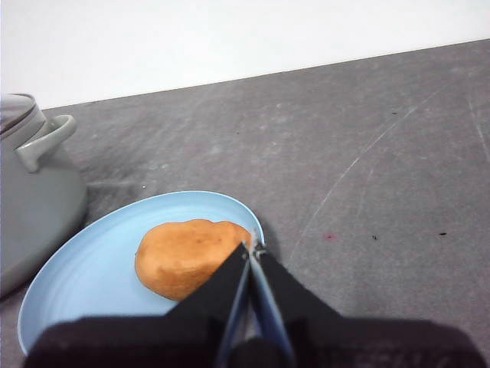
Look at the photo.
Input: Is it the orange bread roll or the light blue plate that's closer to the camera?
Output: the orange bread roll
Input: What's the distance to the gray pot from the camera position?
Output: about 320 mm
